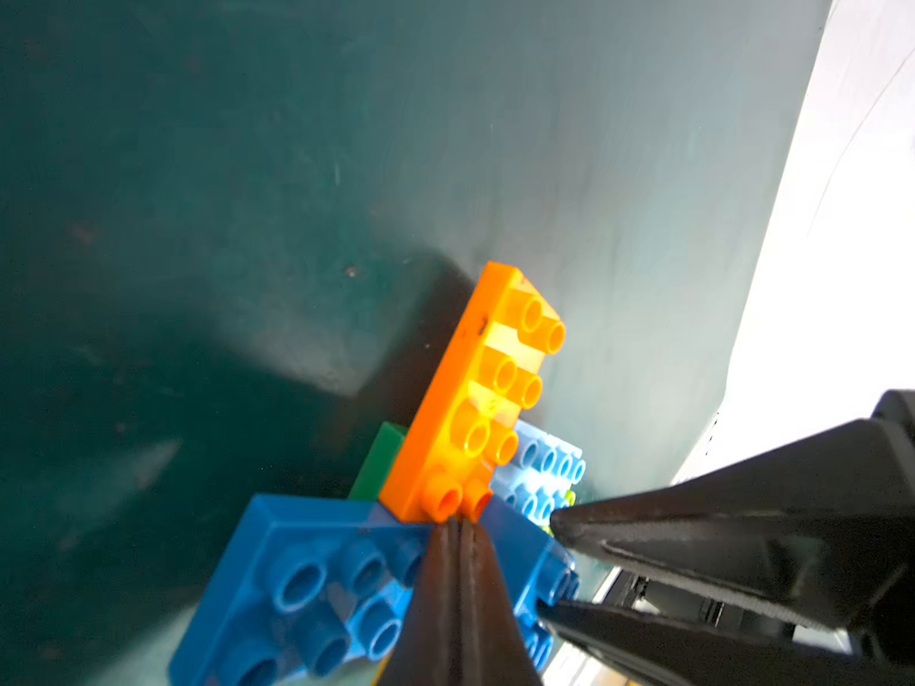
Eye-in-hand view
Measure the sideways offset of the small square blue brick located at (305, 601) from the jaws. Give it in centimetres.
2.9 to the left
